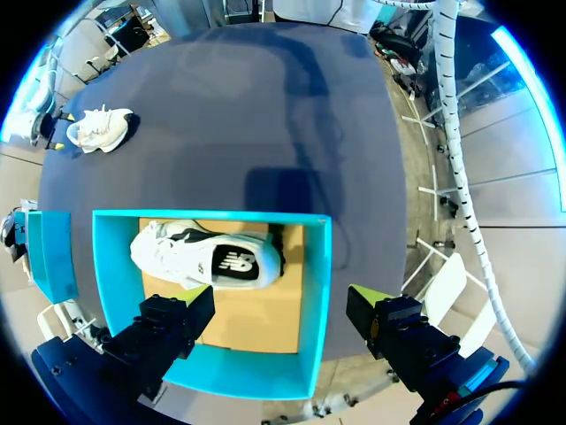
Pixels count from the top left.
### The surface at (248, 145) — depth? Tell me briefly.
I'd say 34.5 centimetres.

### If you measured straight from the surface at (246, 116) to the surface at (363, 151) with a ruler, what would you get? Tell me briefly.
25.7 centimetres or so.

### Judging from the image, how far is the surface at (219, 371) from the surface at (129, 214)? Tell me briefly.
I'd say 31.0 centimetres.

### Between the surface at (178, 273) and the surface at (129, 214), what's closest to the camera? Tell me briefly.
Closer: the surface at (129, 214)

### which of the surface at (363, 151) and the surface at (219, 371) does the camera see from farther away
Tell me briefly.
That's the surface at (363, 151).

